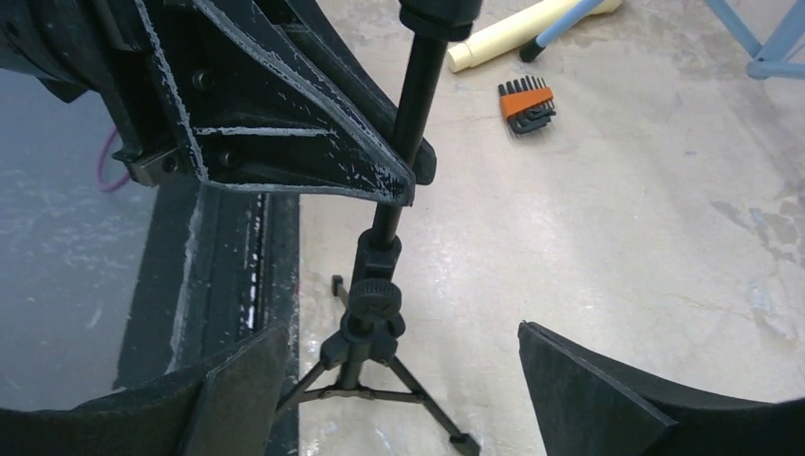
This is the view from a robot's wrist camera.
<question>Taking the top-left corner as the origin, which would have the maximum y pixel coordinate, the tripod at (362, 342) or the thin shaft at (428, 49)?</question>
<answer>The tripod.</answer>
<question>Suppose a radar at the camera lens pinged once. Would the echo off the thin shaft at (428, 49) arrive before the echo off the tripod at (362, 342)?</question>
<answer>Yes.</answer>
